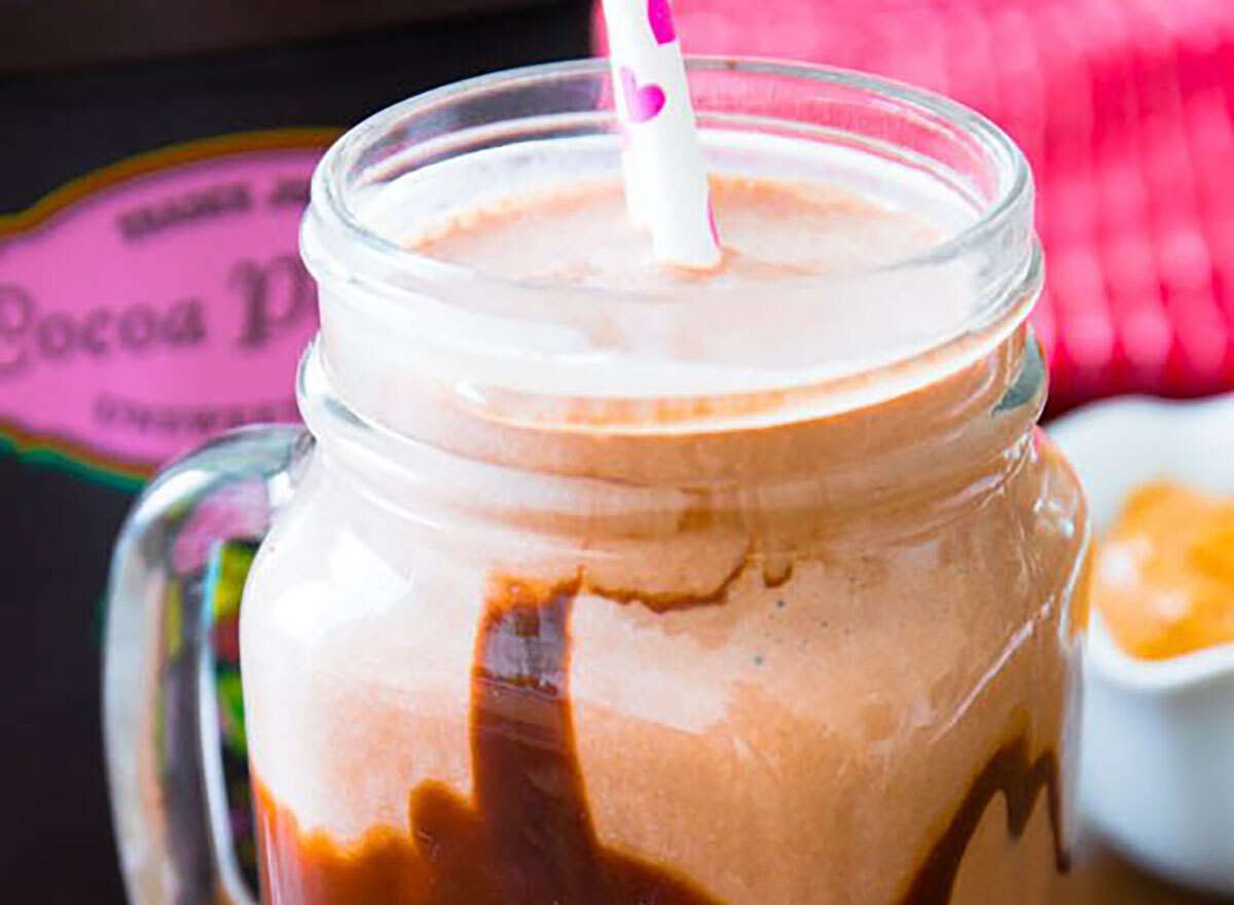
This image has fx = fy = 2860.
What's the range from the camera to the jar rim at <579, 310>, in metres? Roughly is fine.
About 0.26 m.

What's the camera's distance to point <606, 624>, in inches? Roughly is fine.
About 10 in.

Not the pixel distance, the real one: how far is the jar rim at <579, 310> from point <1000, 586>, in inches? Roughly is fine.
About 2 in.

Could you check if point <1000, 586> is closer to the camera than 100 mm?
Nope.

